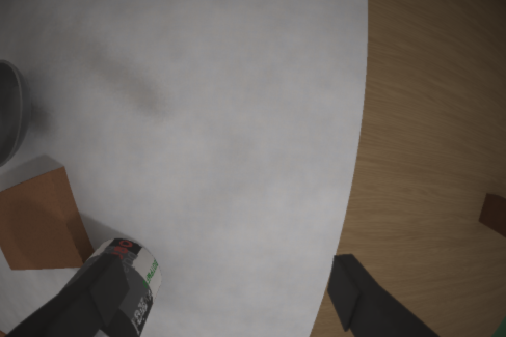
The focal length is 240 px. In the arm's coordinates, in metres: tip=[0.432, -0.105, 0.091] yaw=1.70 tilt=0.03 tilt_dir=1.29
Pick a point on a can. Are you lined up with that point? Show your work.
Can: pixel (131, 313)
Where the gripper would land: (231, 194)
Error right in the image ≈ -0.074 m
Error up in the image ≈ -0.063 m
Image right, in the arm's axes = (cos(yaw), sin(yaw)) = (cos(1.70), sin(1.70)) = (-0.129, 0.992)
Image up, in the arm's axes = (-sin(yaw), cos(yaw)) = (-0.992, -0.129)
Move = error right × image right + error up × image up = -0.074 × (-0.129, 0.992) + (-0.063) × (-0.992, -0.129) = (0.072, -0.065) m
Goal = tip + move = (0.432, -0.105) + (0.072, -0.065) = (0.504, -0.170) m
Length of the move = √(0.072² + (-0.065)²) = 0.097 m
Lined up (within 0.02 m)? 0.097 ≥ 0.02, so no
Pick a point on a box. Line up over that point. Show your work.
Box: pixel (40, 224)
Where the gripper would land: (231, 194)
Error right in the image ≈ -0.194 m
Error up in the image ≈ -0.017 m
Image right, in the arm's axes = (cos(yaw), sin(yaw)) = (cos(1.70), sin(1.70)) = (-0.129, 0.992)
Image up, in the arm's axes = (-sin(yaw), cos(yaw)) = (-0.992, -0.129)
Move = error right × image right + error up × image up = -0.194 × (-0.129, 0.992) + (-0.017) × (-0.992, -0.129) = (0.042, -0.190) m
Goal = tip + move = (0.432, -0.105) + (0.042, -0.190) = (0.474, -0.295) m
Length of the move = √(0.042² + (-0.190)²) = 0.195 m
Lined up already (within 0.02 m)? 0.195 ≥ 0.02, so no
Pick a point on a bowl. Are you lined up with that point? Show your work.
Bowl: pixel (1, 113)
Where the gripper would land: (231, 194)
Error right in the image ≈ -0.258 m
Error up in the image ≈ 0.103 m
Image right, in the arm's axes = (cos(yaw), sin(yaw)) = (cos(1.70), sin(1.70)) = (-0.129, 0.992)
Image up, in the arm's axes = (-sin(yaw), cos(yaw)) = (-0.992, -0.129)
Move = error right × image right + error up × image up = -0.258 × (-0.129, 0.992) + 0.103 × (-0.992, -0.129) = (-0.069, -0.269) m
Goal = tip + move = (0.432, -0.105) + (-0.069, -0.269) = (0.363, -0.374) m
Length of the move = √((-0.069)² + (-0.269)²) = 0.278 m
Lined up (within 0.02 m)? 0.278 ≥ 0.02, so no
